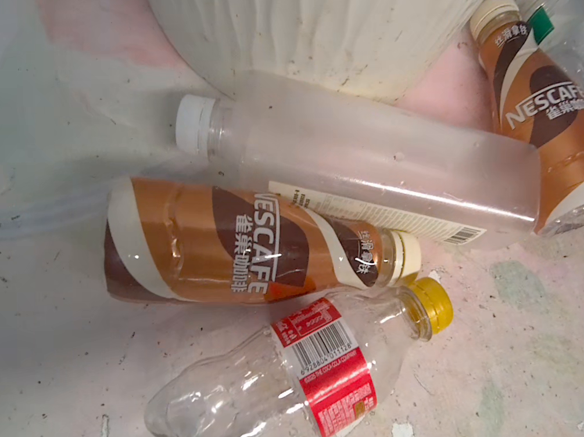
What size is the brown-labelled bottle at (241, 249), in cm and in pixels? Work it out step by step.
Actual size ≈ 16.3 cm
Edge pixels: (105, 237), (419, 265)
Size in the image = √((419 − 105)² + (265 − 237)²) = 315 px
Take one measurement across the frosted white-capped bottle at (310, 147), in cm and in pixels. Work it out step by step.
Actual size ≈ 20.4 cm
Edge pixels: (178, 113), (537, 207)
Size in the image = √((537 − 178)² + (207 − 113)²) = 371 px
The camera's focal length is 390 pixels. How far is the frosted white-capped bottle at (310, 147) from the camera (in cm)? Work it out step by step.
Distance from the camera = focal length × actual size ÷ size in the image = 390 × 20.4 ÷ 371 = 21.4 cm
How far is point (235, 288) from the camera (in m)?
0.191
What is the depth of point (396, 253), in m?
0.228
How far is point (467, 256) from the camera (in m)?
0.274
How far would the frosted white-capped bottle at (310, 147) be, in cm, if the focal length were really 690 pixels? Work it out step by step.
Distance from the camera = focal length × actual size ÷ size in the image = 690 × 20.4 ÷ 371 = 37.9 cm
